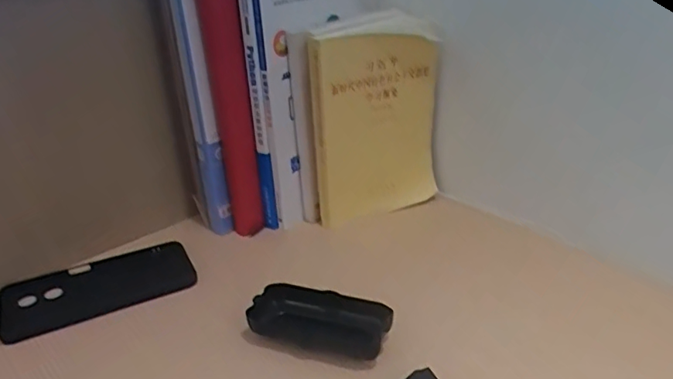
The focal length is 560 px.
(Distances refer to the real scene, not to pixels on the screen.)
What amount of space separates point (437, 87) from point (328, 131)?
13.4 cm

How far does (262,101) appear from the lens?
54.6 cm

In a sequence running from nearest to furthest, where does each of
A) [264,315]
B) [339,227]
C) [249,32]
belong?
[264,315], [249,32], [339,227]

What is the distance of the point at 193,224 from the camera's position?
0.620m

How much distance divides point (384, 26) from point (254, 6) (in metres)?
0.126

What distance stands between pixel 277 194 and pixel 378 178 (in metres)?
0.114

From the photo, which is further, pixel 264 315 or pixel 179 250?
pixel 179 250

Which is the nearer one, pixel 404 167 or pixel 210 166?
pixel 210 166

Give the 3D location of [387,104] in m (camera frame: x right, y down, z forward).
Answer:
(0.053, -0.088, 0.579)

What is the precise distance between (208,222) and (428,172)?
0.830ft

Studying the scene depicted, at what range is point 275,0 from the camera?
0.522 meters

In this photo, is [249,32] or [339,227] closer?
[249,32]

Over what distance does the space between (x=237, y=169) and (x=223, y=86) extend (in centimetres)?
8.6

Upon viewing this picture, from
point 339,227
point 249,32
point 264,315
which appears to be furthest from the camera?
point 339,227

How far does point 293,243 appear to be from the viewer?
57.1cm

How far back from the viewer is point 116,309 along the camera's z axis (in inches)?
19.19

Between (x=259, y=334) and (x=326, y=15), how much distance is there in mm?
326

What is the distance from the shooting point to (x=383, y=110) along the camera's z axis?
0.580m

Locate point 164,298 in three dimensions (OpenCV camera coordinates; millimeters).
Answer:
(-155, 98, 501)

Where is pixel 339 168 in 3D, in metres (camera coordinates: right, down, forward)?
(0.003, -0.022, 0.580)

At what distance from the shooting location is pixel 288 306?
46.2 centimetres

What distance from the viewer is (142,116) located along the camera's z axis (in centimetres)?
53.5

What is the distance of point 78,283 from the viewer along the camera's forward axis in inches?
20.66
